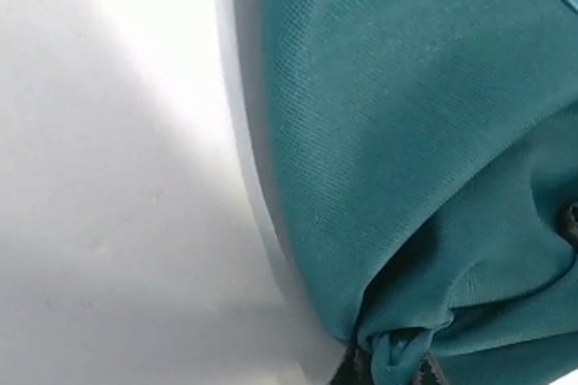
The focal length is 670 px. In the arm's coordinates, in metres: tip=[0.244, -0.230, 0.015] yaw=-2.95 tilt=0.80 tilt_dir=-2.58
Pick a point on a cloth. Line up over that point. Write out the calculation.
Cloth: at (507, 41)
Spot straight below the gripper: (365, 340)
Error right in the picture ≈ 0.025 m
Error up in the picture ≈ 0.064 m
Picture right, in the arm's axes = (cos(yaw), sin(yaw)) = (cos(-2.95), sin(-2.95)) = (-0.982, -0.190)
Picture up, in the arm's axes = (-sin(yaw), cos(yaw)) = (0.190, -0.982)
Move = error right * picture right + error up * picture up = 0.025 * (-0.982, -0.190) + 0.064 * (0.190, -0.982) = (-0.012, -0.068) m
New position = tip + move = (0.244, -0.230) + (-0.012, -0.068) = (0.232, -0.298) m
Length of the move = sqrt((-0.012)^2 + (-0.068)^2) = 0.069 m
Lined up to begin with (within 0.02 m)? 0.069 >= 0.02, so no
